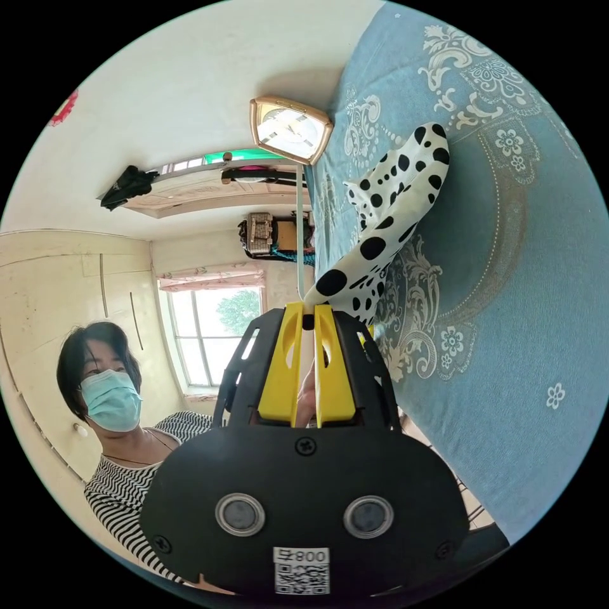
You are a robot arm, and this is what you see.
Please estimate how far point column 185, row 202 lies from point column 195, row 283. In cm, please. Best guess: 180.6cm.
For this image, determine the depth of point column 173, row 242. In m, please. 2.815m.
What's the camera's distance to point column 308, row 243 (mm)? I'd say 2483mm.
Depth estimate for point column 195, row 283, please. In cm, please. That's 310.8cm.
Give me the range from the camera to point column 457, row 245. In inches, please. Estimated at 6.8in.
